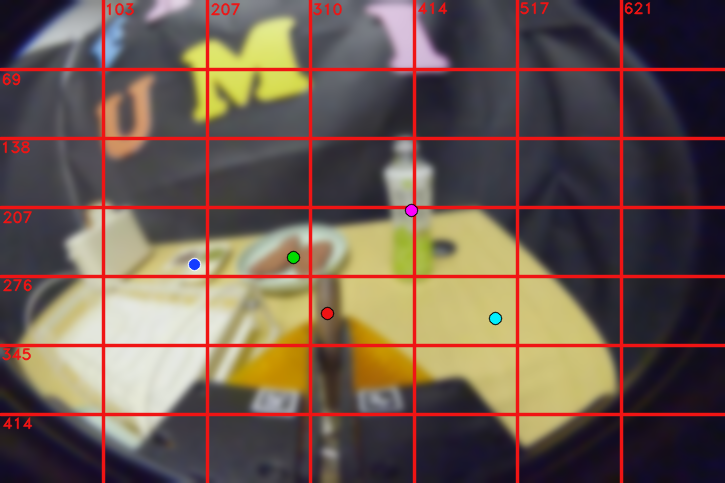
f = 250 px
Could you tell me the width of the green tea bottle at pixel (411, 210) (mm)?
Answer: 52
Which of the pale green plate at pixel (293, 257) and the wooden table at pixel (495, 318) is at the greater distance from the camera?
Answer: pale green plate
